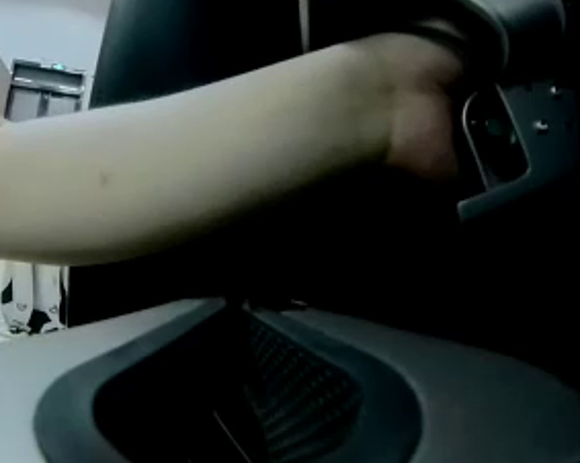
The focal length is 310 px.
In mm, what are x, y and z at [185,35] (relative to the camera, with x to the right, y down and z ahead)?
(-85, -162, 213)

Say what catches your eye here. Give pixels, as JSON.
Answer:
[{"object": "forearm", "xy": [152, 160]}]

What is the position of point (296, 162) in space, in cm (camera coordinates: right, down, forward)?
(0.3, -2.8, 12.8)

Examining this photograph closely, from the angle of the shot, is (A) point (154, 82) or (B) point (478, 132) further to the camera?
(A) point (154, 82)

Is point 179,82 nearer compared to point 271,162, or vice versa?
point 271,162

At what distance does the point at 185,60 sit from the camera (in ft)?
0.71

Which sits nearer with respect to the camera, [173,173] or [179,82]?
[173,173]

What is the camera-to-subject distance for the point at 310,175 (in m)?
0.13

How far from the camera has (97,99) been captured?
0.19 metres

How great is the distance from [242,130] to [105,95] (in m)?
0.15

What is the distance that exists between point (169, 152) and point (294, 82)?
2.38 inches

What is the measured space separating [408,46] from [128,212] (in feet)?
0.46

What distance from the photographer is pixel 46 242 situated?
0.387 ft

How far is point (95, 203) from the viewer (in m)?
0.11

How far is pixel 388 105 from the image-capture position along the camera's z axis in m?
0.13

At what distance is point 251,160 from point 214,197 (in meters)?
0.02

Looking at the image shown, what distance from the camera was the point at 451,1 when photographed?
3.92 inches

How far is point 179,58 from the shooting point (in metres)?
0.21
